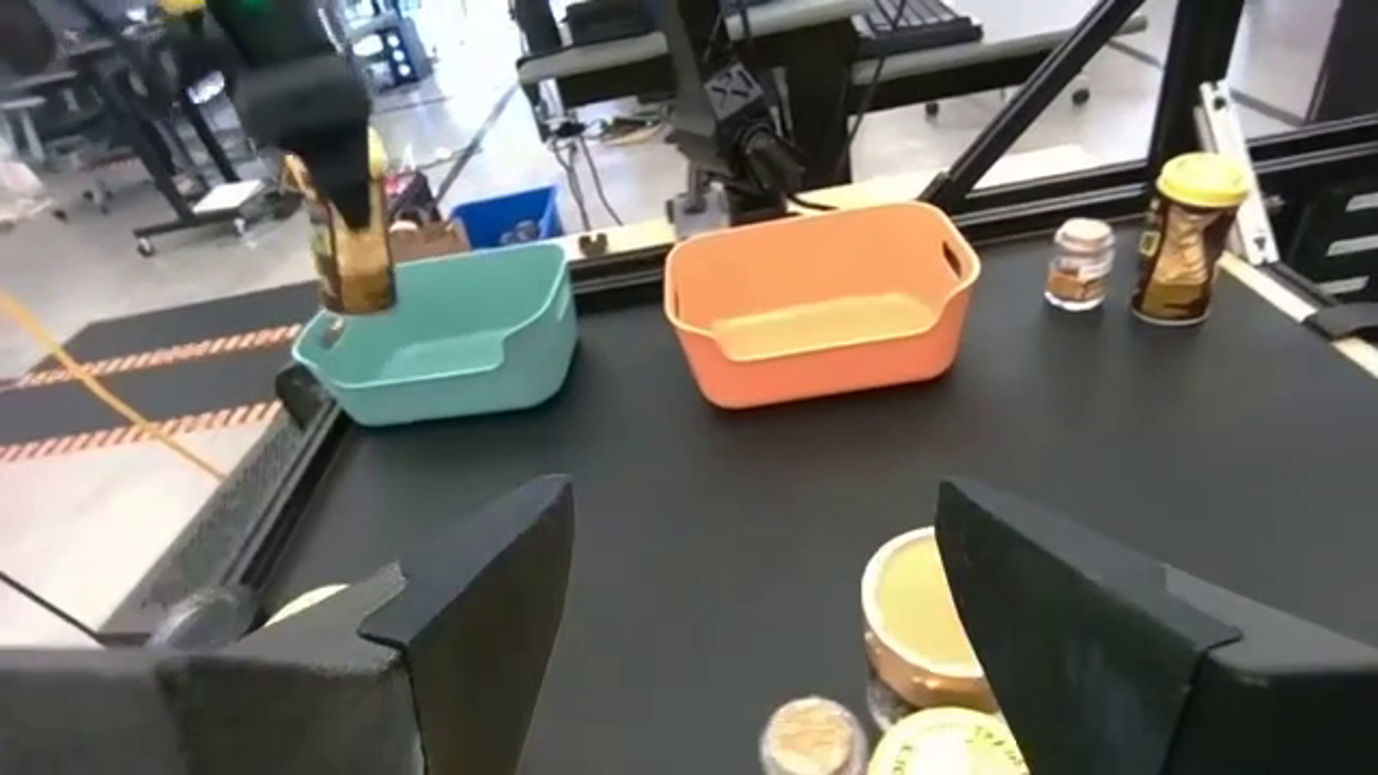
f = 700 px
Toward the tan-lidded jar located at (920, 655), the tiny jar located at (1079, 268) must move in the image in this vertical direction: down.
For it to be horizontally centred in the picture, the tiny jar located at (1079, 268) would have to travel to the left.
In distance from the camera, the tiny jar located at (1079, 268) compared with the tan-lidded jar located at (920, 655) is farther.
